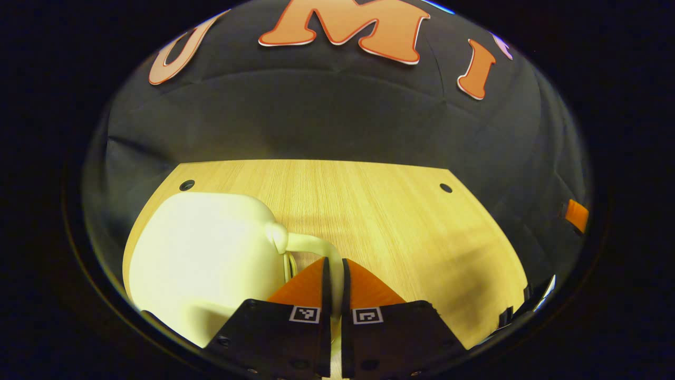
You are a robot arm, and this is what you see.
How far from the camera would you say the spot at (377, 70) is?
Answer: About 28.5 centimeters from the camera.
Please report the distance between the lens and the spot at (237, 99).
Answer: About 31.3 centimeters from the camera.
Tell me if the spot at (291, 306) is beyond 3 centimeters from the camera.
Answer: Yes
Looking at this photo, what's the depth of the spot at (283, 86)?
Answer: I'd estimate 31.2 centimeters.
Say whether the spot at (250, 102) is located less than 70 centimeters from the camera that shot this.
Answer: Yes
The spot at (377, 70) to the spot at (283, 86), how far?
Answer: Roughly 22.6 centimeters.
